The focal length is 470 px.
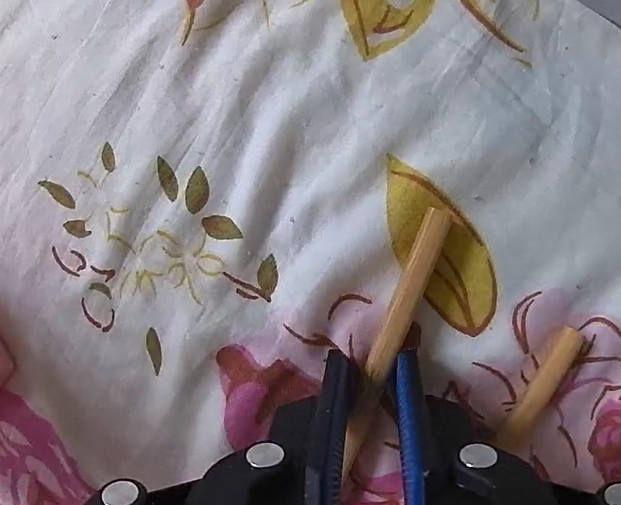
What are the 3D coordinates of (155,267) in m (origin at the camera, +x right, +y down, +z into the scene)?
(-0.046, 0.004, 0.134)

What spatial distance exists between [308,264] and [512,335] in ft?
0.195

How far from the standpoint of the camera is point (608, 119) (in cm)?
11.4

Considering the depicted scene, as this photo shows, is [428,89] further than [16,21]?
No

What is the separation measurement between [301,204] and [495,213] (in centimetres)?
5.3

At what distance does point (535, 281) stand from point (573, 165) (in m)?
0.035

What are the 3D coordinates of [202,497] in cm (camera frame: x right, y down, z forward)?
(-1.9, 4.1, 7.0)

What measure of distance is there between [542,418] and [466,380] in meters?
0.027

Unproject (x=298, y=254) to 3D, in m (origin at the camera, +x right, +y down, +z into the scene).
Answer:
(-0.003, 0.000, 0.127)

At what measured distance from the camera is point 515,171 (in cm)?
11.8

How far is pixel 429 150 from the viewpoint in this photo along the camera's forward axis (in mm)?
122

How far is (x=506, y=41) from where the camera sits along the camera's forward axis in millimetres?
119

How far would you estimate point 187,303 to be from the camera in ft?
0.432

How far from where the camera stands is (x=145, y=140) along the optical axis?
135 millimetres

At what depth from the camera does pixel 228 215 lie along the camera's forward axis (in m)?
0.130

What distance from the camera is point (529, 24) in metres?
0.118

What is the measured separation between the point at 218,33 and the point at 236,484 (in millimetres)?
122

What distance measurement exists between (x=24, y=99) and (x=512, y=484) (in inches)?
7.32

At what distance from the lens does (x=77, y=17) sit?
0.460 feet

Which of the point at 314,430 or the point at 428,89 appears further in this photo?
the point at 428,89

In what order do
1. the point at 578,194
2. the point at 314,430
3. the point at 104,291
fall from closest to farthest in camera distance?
the point at 314,430, the point at 578,194, the point at 104,291

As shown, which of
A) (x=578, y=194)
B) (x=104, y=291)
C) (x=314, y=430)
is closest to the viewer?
(x=314, y=430)
